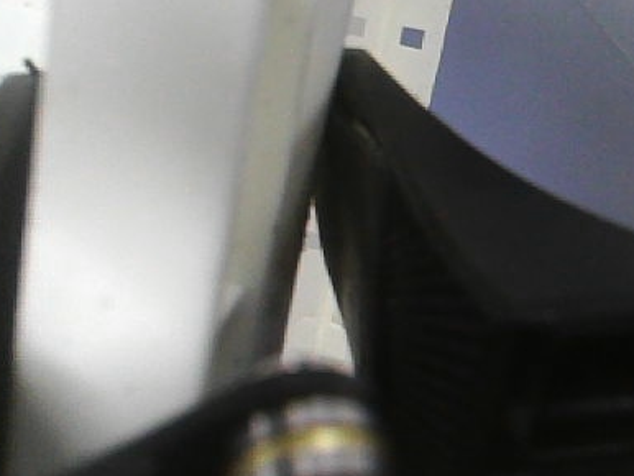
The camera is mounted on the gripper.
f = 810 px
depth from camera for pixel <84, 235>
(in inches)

3.2 inches

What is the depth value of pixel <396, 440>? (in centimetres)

8.8 centimetres

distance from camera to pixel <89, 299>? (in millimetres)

82 millimetres

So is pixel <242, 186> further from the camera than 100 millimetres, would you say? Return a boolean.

false

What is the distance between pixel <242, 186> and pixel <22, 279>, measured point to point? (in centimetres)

2.4 centimetres

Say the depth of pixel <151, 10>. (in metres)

0.073 metres

